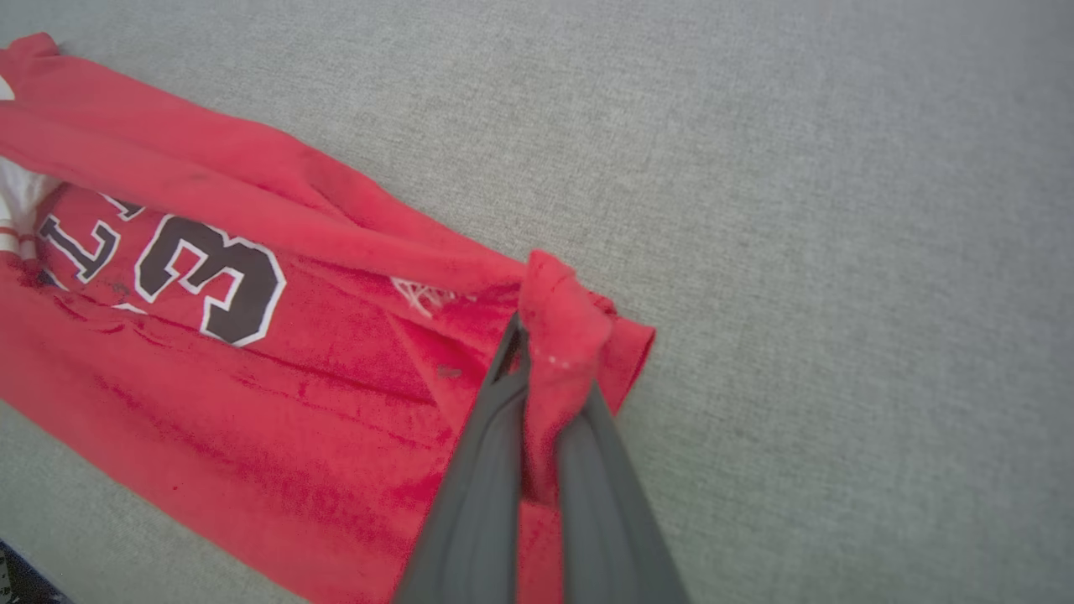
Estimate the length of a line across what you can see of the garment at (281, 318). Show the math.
Physical size ≈ 15.1 cm
Edge pixels: (187, 525), (350, 168)
Apparent size = sqrt((350 - 187)^2 + (525 - 168)^2) = 392 px
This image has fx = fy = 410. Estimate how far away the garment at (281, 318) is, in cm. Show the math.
Distance = focal length * physical size / apparent size = 410 * 15.1 / 392 = 15.8 cm
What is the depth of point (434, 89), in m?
0.202
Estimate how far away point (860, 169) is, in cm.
17.0
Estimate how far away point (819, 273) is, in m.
0.154
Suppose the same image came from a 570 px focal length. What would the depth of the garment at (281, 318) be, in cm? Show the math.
Distance = focal length * physical size / apparent size = 570 * 15.1 / 392 = 22.0 cm
